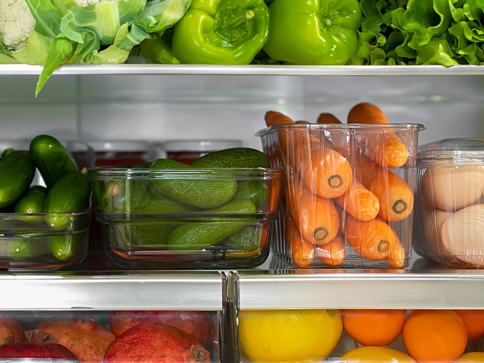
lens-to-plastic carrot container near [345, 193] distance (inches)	21.4
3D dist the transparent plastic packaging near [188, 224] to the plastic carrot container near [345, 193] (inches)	5.4
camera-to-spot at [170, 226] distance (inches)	21.6
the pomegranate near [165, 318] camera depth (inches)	21.6
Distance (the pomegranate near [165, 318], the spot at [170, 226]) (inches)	3.1
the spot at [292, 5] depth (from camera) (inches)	22.6
